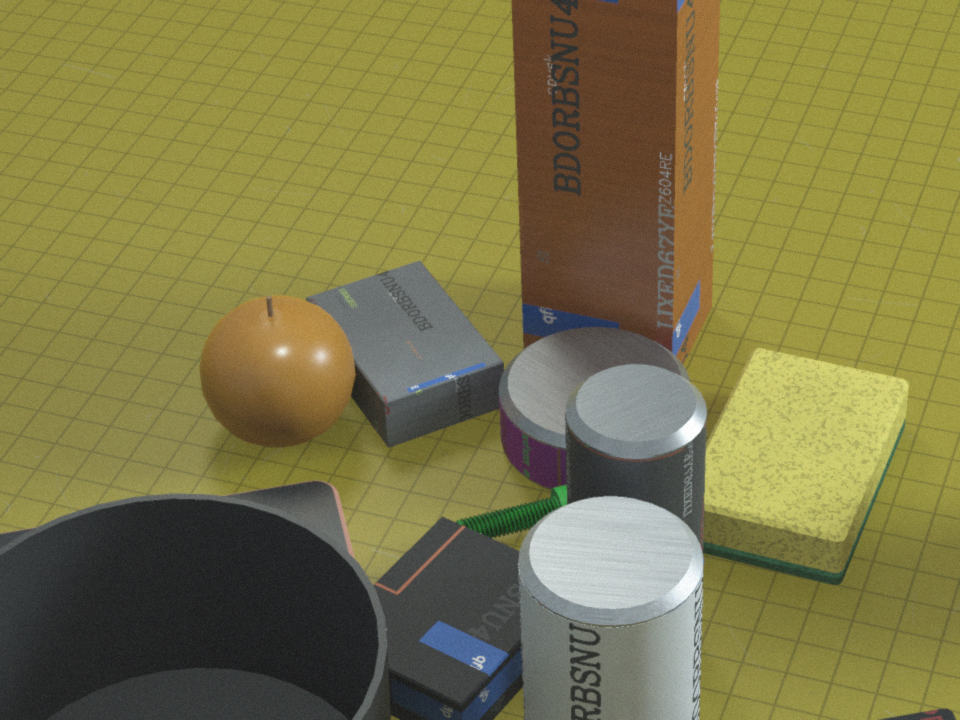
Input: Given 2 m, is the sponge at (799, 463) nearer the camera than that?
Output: yes
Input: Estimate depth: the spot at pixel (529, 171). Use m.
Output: ~1.085 m
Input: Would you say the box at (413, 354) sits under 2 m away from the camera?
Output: yes
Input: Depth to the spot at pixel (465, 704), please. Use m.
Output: ~0.951 m
